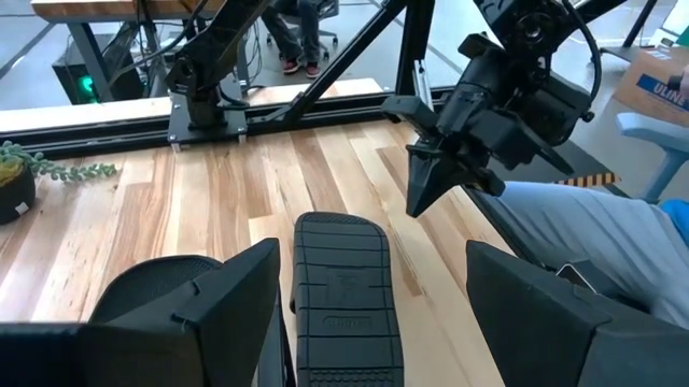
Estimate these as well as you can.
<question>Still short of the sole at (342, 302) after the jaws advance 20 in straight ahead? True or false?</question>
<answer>false</answer>
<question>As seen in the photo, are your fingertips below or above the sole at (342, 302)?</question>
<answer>above</answer>
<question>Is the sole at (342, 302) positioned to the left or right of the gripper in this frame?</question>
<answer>left</answer>
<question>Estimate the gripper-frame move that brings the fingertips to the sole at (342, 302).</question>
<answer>left 0.6 in, then down 6.3 in, then forward 7.5 in</answer>
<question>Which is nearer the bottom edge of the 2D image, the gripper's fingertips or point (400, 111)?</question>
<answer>the gripper's fingertips</answer>
